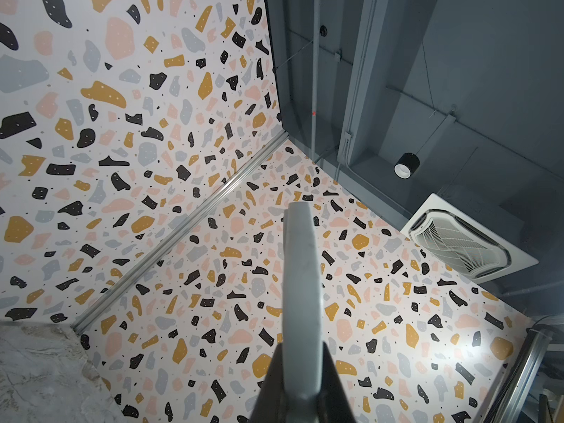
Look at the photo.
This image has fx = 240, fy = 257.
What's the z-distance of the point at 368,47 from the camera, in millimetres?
2095 millimetres.
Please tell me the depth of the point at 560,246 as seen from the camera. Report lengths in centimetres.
191.6 centimetres.
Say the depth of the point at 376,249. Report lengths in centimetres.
83.6 centimetres.
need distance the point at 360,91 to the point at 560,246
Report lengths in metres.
2.251 metres.
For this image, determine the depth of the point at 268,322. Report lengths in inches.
29.4 inches.
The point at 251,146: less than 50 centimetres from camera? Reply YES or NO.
NO.
